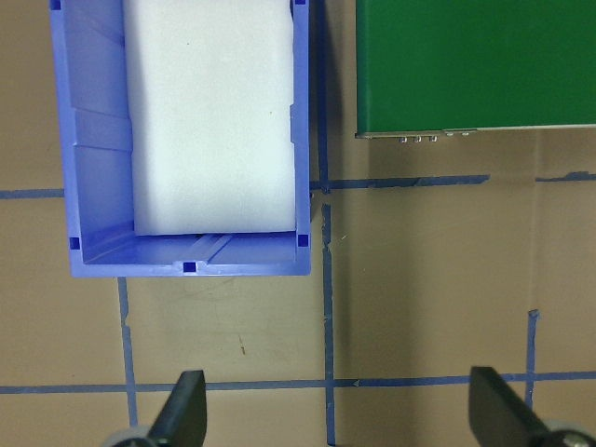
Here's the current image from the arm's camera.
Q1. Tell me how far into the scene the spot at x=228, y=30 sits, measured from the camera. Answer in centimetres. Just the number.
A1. 43.3

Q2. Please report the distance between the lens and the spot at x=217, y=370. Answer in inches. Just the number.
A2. 20.4

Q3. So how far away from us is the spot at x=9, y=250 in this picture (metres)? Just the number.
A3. 0.502

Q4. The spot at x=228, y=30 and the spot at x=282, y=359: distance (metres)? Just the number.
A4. 0.370

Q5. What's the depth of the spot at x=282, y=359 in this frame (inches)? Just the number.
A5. 20.2

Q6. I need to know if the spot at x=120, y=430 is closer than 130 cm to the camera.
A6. yes

